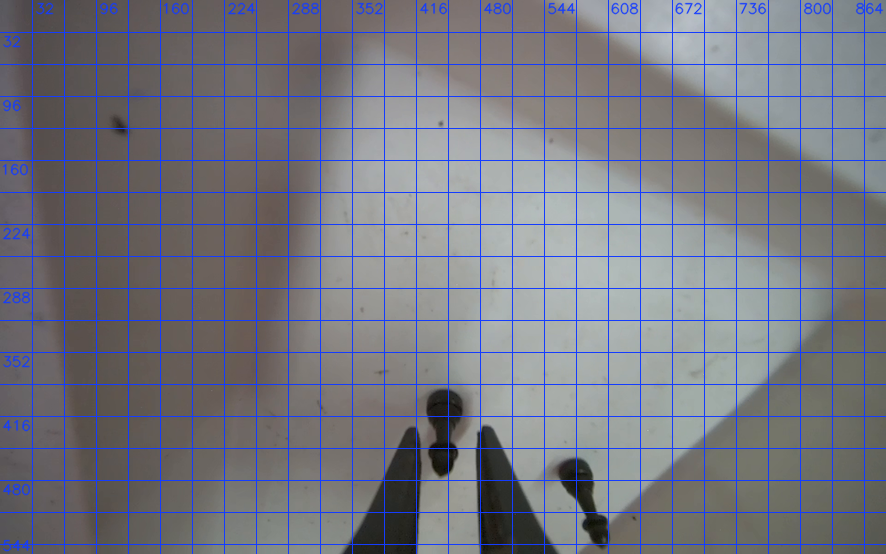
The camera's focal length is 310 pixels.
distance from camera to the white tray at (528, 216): 79 mm
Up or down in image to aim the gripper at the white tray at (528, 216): up
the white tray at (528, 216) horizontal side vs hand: right
